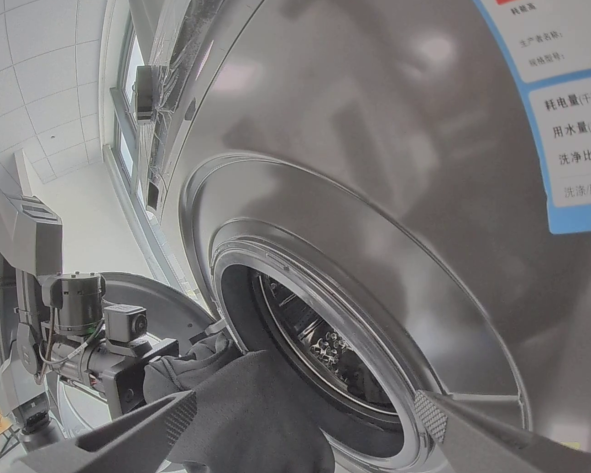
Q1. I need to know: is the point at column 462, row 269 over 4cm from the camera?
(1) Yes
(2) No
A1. 1

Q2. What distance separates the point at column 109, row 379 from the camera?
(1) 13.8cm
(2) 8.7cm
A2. 1

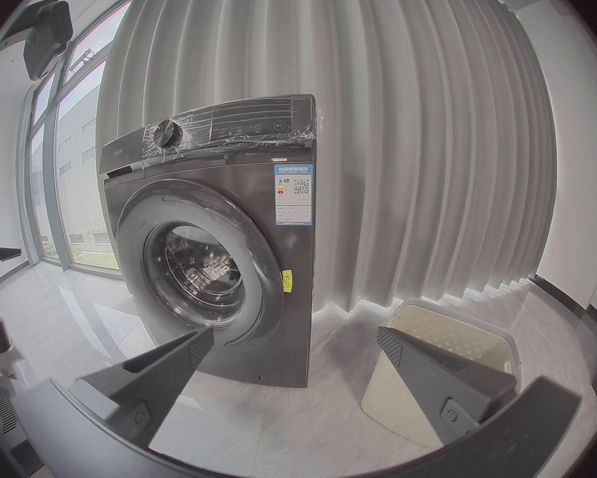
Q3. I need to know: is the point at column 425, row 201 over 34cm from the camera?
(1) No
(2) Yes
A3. 2

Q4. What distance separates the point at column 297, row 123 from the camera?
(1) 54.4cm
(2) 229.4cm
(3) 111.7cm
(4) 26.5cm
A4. 4

